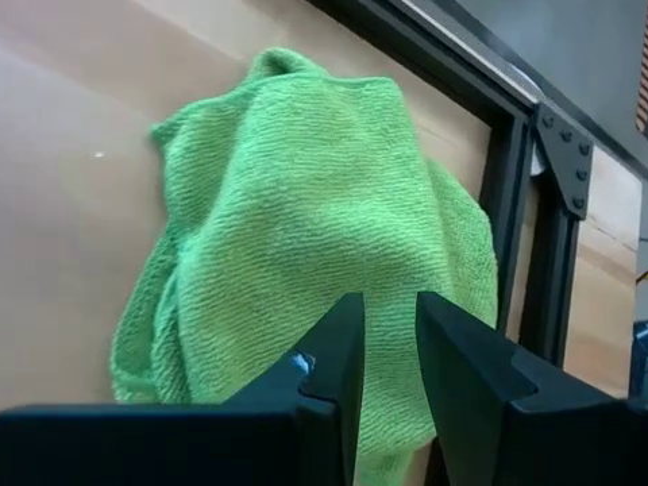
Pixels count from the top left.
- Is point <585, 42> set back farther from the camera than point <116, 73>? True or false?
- true
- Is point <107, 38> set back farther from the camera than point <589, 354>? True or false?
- false
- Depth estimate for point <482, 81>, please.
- roughly 26 cm
